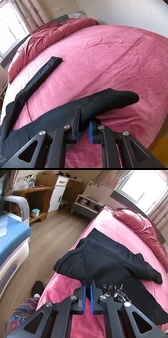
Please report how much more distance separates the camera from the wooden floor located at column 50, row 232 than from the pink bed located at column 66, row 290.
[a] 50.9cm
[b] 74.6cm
[b]
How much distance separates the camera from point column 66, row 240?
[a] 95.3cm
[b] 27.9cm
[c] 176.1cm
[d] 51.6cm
[a]
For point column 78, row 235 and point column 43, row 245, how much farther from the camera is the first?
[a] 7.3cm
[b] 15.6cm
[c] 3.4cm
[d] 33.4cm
[d]
